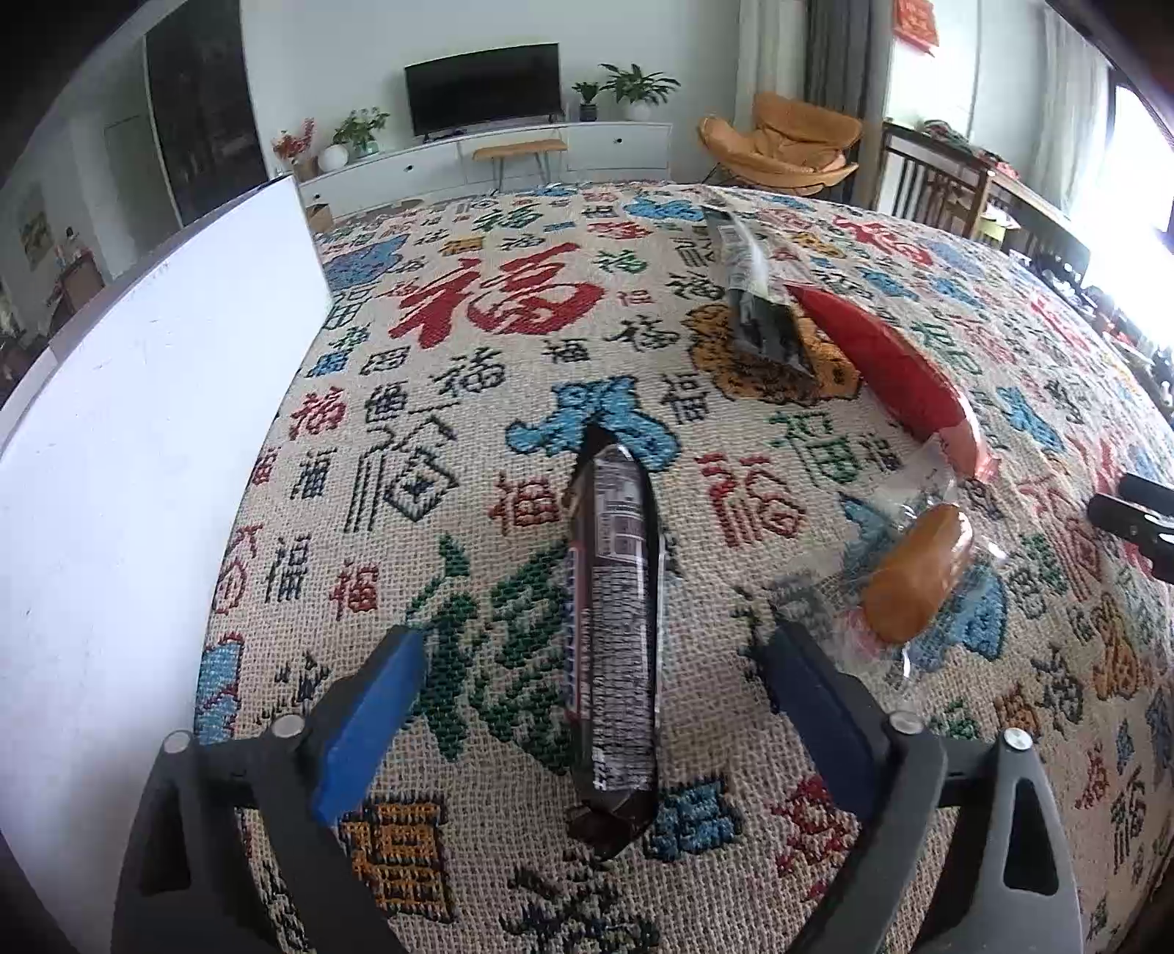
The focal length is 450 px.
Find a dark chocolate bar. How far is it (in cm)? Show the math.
Pixel: (612, 608)
Edge pixels: (572, 648), (657, 648)
Apparent span = 657 - 572 = 85 px
Real span: about 1.9 cm
Depth = focal length * real span / apparent span = 450 * 1.9 / 85 = 10.1 cm
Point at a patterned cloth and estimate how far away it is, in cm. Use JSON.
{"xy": [470, 409], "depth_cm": 17.0}
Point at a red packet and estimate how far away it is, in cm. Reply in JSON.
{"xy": [888, 367], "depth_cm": 15.6}
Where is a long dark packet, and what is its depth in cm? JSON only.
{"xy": [754, 307], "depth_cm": 18.7}
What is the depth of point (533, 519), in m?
0.138
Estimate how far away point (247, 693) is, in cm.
10.1
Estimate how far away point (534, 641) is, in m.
0.115
